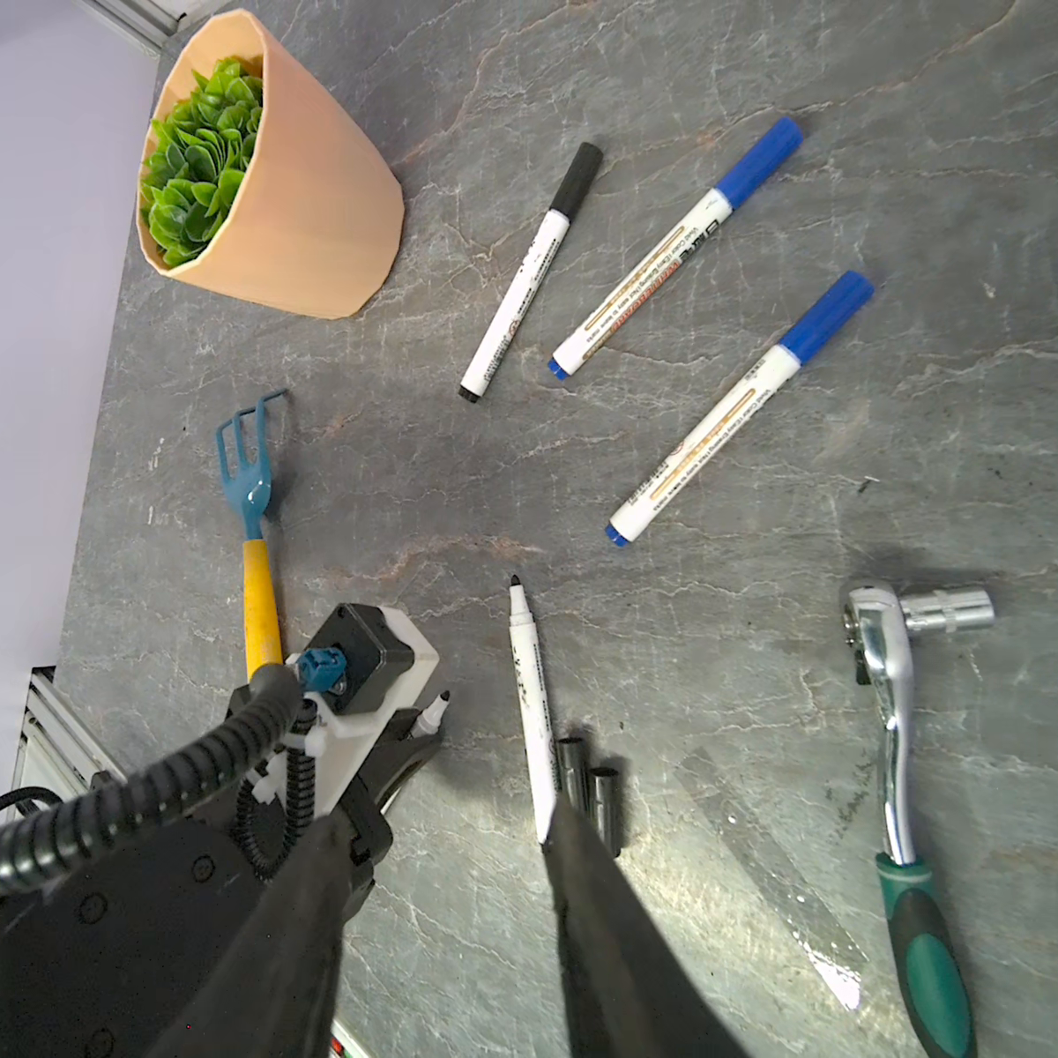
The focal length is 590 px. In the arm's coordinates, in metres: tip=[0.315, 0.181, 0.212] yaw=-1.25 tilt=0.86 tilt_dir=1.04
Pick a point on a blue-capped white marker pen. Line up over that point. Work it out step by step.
Blue-capped white marker pen: pixel (846, 295)
Where the gripper would land: (731, 690)
Error right in the picture ≈ 0.054 m
Error up in the picture ≈ 0.143 m
Picture right, in the arm's axes = (cos(yaw), sin(yaw)) = (cos(-1.25), sin(-1.25)) = (0.315, -0.949)
Picture up, in the arm's axes = (-sin(yaw), cos(yaw)) = (0.949, 0.315)
Move = error right × picture right + error up × picture up = 0.054 × (0.315, -0.949) + 0.143 × (0.949, 0.315) = (0.153, -0.006) m
New position = tip + move = (0.315, 0.181) + (0.153, -0.006) = (0.468, 0.175) m
Distance to move = √(0.153² + (-0.006)²) = 0.153 m
Lined up to begin with (within 0.02 m)? 0.153 ≥ 0.02, so no
